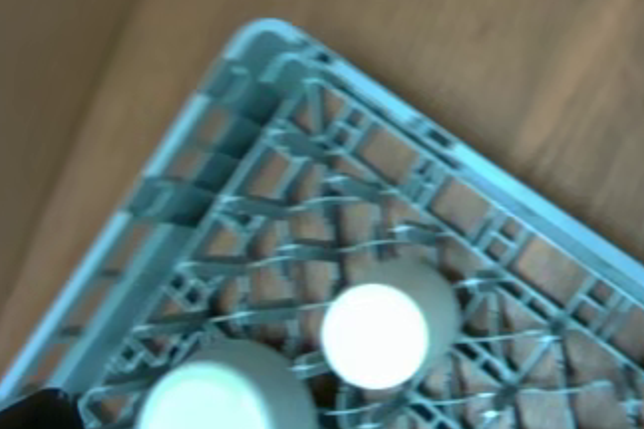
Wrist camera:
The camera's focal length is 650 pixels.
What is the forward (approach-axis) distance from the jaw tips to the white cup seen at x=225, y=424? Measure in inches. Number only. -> 9.0
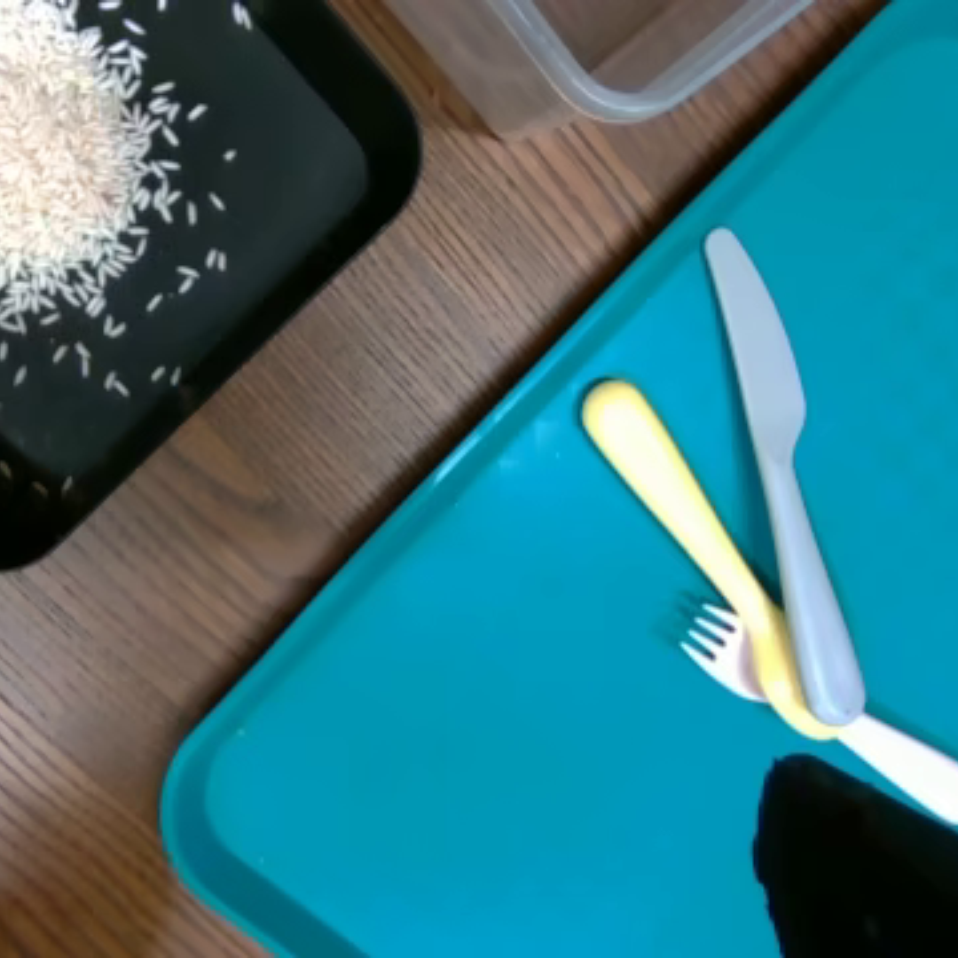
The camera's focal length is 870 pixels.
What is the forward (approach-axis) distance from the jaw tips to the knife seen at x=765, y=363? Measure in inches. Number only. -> 8.4
